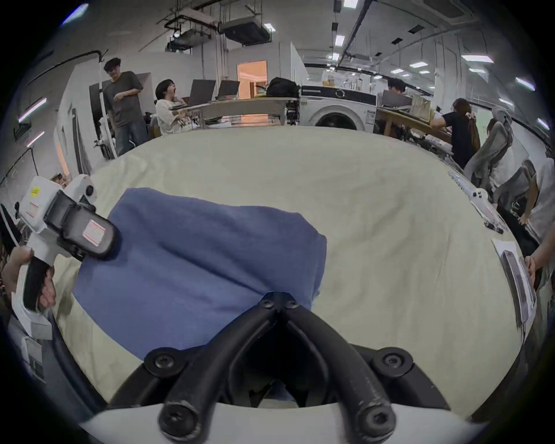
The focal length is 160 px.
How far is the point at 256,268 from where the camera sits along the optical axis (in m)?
0.119

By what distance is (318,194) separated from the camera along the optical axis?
22.7 centimetres

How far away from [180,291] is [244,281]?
2.11 inches

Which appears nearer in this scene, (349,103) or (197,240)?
(197,240)

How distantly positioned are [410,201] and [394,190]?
36mm

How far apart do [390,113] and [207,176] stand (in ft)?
4.311

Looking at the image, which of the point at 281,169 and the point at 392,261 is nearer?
the point at 392,261

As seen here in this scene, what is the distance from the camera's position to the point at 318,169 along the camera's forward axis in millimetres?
297

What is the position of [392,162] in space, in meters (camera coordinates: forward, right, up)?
(0.362, 0.317, 0.165)

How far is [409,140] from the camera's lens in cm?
120.5

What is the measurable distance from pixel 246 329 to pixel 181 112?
1.483 metres

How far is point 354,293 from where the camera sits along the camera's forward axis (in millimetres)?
120

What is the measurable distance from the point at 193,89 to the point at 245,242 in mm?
1357

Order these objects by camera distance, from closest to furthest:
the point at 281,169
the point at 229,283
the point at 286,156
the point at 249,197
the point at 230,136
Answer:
the point at 229,283 < the point at 249,197 < the point at 281,169 < the point at 286,156 < the point at 230,136

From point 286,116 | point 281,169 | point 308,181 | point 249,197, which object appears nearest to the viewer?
point 249,197

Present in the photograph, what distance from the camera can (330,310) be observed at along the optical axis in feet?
0.367

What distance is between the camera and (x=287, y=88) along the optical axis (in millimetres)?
919

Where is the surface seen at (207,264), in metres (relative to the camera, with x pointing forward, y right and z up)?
(0.123, -0.057, -0.034)

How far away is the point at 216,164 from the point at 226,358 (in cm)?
34.9

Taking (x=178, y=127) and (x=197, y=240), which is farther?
(x=178, y=127)

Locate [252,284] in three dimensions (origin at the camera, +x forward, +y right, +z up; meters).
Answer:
(0.119, -0.019, -0.048)

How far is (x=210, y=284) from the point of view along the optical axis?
0.117m

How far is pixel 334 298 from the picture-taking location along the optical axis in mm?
118
